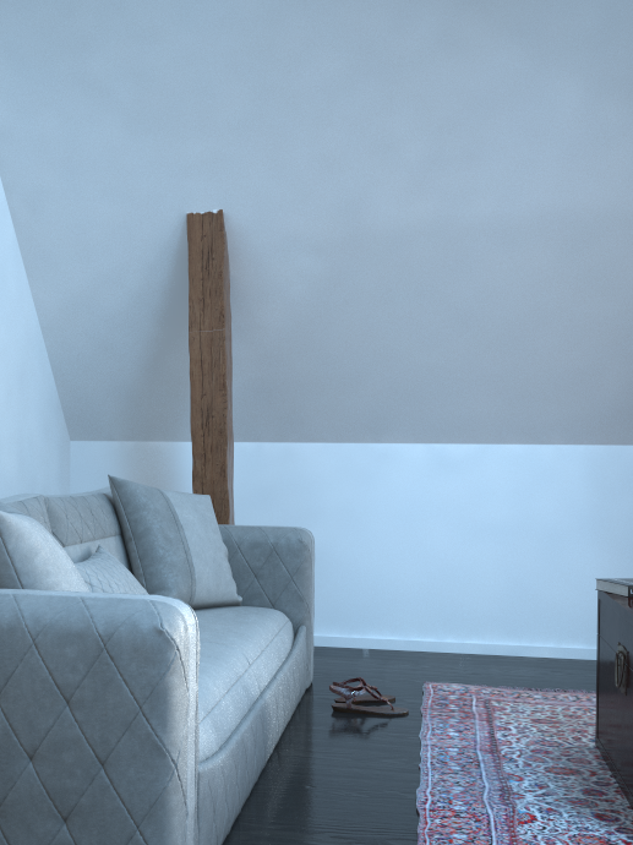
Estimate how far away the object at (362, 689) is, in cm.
393.1
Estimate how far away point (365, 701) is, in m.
3.725
